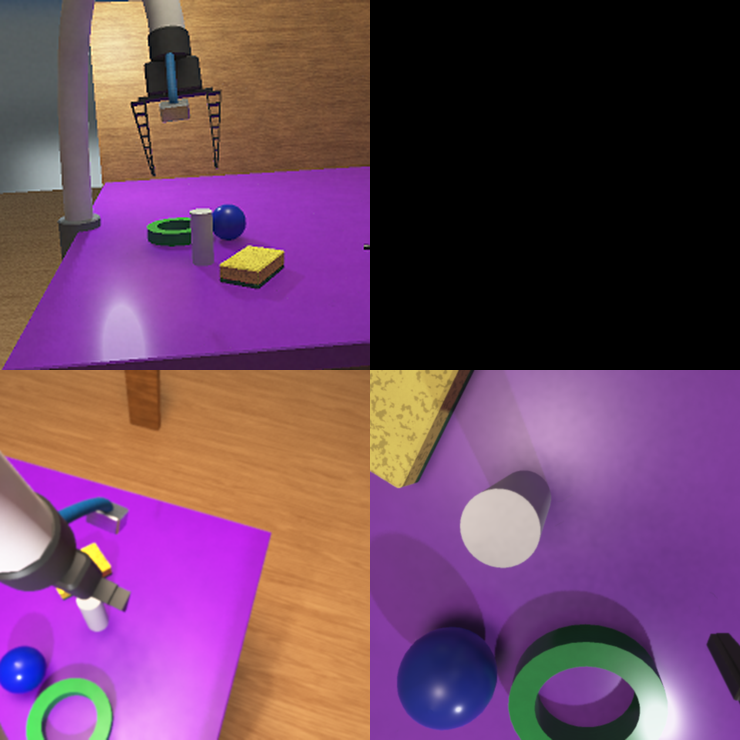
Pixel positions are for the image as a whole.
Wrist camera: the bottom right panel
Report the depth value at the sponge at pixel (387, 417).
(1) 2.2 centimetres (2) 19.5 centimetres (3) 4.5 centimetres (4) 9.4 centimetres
2

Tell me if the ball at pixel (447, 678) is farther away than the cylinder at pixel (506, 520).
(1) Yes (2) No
1

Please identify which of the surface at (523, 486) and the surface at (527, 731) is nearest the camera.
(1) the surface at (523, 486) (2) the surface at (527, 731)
1

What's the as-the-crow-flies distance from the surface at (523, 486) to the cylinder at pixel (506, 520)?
2.6 centimetres

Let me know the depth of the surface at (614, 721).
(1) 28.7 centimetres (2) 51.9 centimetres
1

